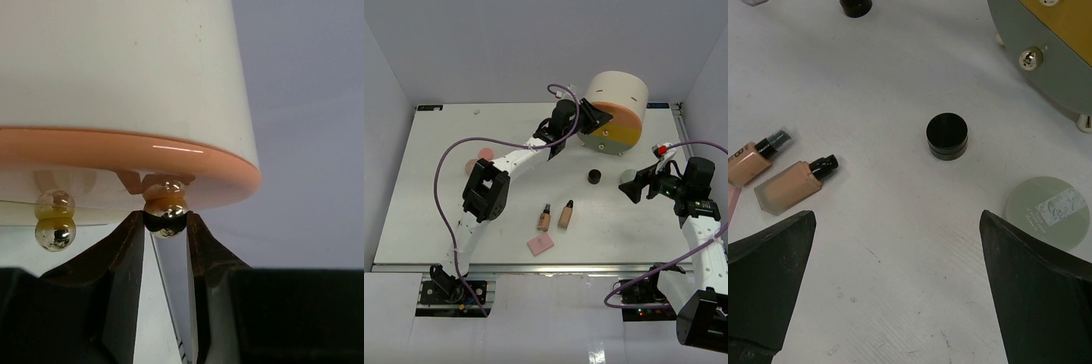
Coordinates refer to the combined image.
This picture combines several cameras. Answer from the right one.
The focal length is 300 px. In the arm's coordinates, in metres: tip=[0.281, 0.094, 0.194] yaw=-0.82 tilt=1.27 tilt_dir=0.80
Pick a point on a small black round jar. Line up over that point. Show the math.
Small black round jar: at (946, 136)
Spot straight below the gripper: (929, 264)
Error right in the image ≈ 0.024 m
Error up in the image ≈ 0.130 m
Image right, in the arm's axes = (cos(yaw), sin(yaw)) = (cos(-0.82), sin(-0.82)) = (0.682, -0.731)
Image up, in the arm's axes = (-sin(yaw), cos(yaw)) = (0.731, 0.682)
Move = error right × image right + error up × image up = 0.024 × (0.682, -0.731) + 0.130 × (0.731, 0.682) = (0.111, 0.071) m
New position = tip + move = (0.281, 0.094) + (0.111, 0.071) = (0.392, 0.165) m
Length of the move = √(0.111² + 0.071²) = 0.132 m
Already lined up (within 0.02 m)? 0.132 ≥ 0.02, so no
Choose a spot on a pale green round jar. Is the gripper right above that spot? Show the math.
Pale green round jar: at (1048, 213)
Spot straight below the gripper: (929, 264)
Error right in the image ≈ 0.117 m
Error up in the image ≈ 0.042 m
Image right, in the arm's axes = (cos(yaw), sin(yaw)) = (cos(-0.82), sin(-0.82)) = (0.682, -0.731)
Image up, in the arm's axes = (-sin(yaw), cos(yaw)) = (0.731, 0.682)
Move = error right × image right + error up × image up = 0.117 × (0.682, -0.731) + 0.042 × (0.731, 0.682) = (0.110, -0.057) m
New position = tip + move = (0.281, 0.094) + (0.110, -0.057) = (0.391, 0.037) m
Length of the move = √(0.110² + (-0.057)²) = 0.124 m
Lined up (within 0.02 m)? 0.124 ≥ 0.02, so no
